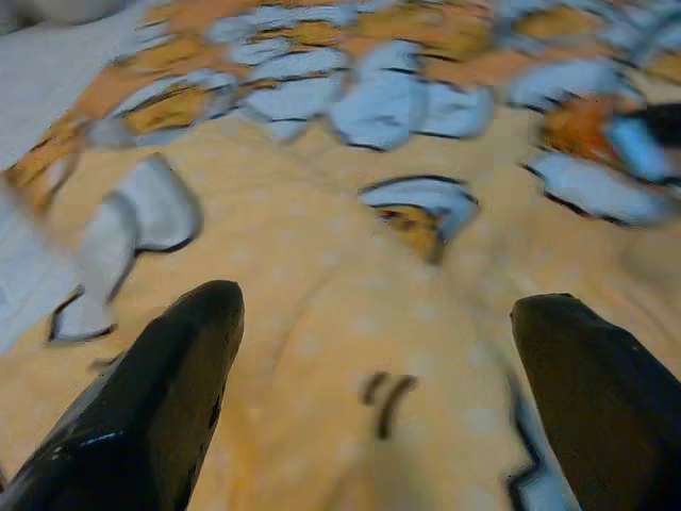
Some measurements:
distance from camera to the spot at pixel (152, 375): 2.5 in
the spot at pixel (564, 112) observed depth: 15.9 in
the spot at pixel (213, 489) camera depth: 8.5 in
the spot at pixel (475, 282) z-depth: 11.4 in
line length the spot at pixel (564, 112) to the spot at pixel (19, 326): 19.5 in
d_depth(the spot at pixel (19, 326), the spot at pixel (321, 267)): 3.7 in
